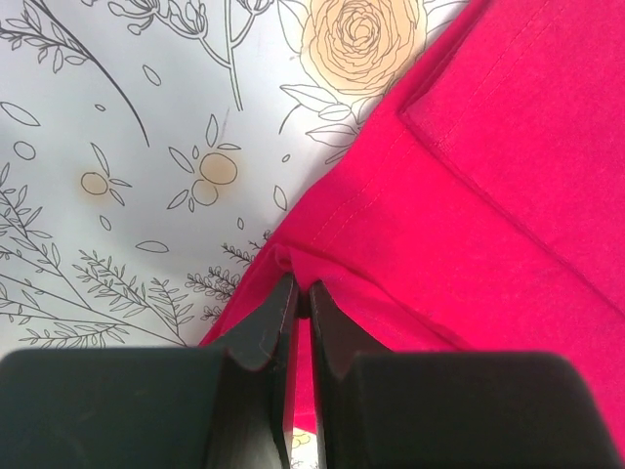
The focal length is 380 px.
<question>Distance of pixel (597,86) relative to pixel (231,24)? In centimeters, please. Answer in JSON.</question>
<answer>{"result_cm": 13.3}</answer>
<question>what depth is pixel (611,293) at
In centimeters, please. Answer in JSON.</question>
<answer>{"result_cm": 17.9}</answer>
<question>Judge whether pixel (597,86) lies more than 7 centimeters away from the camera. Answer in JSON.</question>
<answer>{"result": true}</answer>
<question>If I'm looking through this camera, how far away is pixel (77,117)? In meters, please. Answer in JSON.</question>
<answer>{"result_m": 0.121}</answer>
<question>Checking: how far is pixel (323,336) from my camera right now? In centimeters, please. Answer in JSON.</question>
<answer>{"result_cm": 8.6}</answer>
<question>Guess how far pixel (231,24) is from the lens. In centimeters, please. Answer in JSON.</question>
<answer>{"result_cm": 11.6}</answer>
